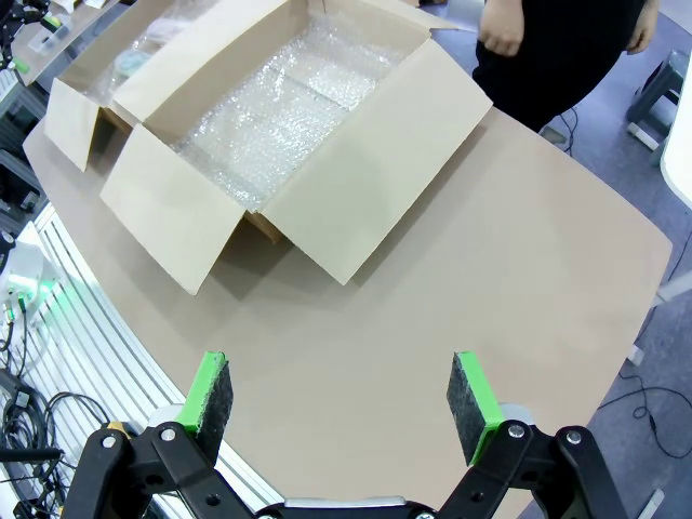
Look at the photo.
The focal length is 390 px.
What's the distance from my viewpoint to the point at <388, 129>? No need to be exact.
Answer:
I'd say 449mm.
So how far away from us is the point at <93, 15> in this picture? No need to be exact.
Answer:
Somewhere near 1014mm.
What is the Euclidean distance between the point at <212, 492> and the point at <37, 390>? No need to be exact.
Answer:
I'd say 894mm.
Between the point at <212, 492> and the point at <407, 190>, which is nearer the lens?
Answer:
I'd say the point at <212, 492>.
